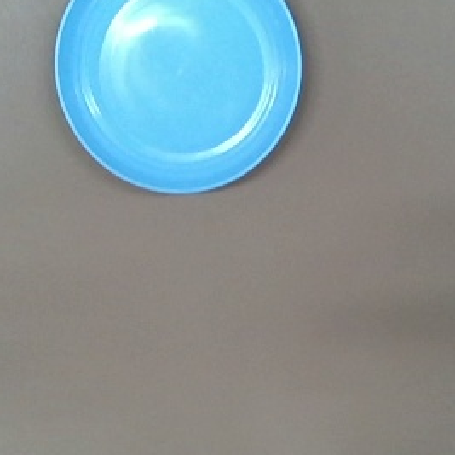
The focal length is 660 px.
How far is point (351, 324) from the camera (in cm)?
60.5
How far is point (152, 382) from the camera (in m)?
0.63
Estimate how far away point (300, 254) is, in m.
0.59
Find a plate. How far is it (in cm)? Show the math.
Location: (179, 53)
Endpoints: (55, 65), (300, 65)
Size in the image = 300 - 55 = 245 px
True size ~ 19.9 cm
Distance from the camera = focal length * true size / size in the image = 660 * 19.9 / 245 = 53.6 cm
